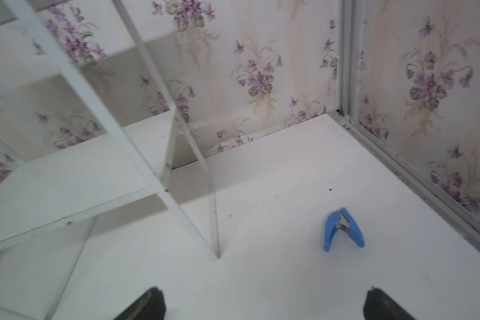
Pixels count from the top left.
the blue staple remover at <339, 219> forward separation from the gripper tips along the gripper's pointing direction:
19 centimeters
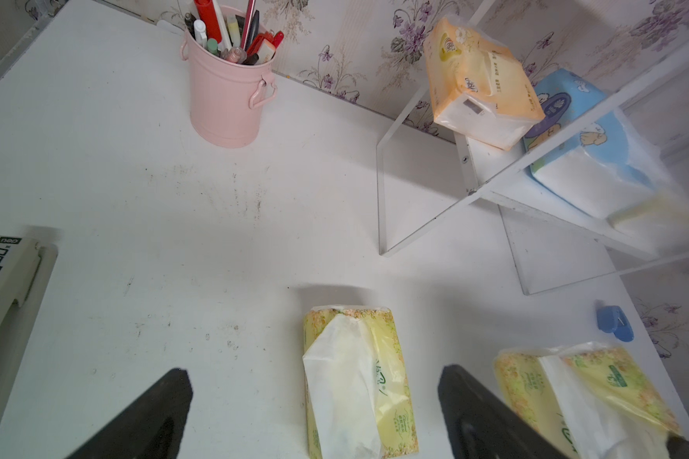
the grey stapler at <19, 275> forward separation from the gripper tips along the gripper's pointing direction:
11 centimeters
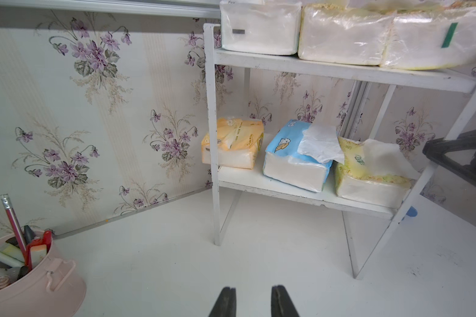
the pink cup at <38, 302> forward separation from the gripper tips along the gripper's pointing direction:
11 centimeters
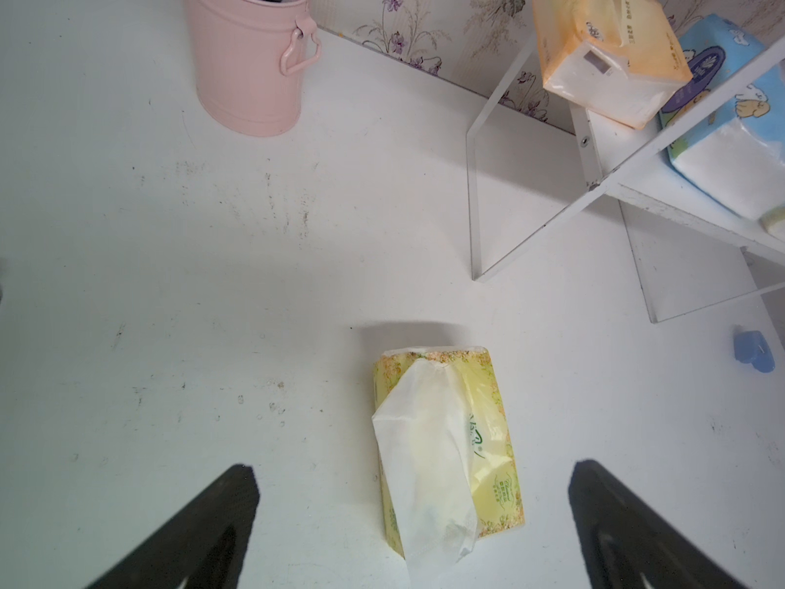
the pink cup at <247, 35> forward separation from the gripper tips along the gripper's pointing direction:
23 centimeters
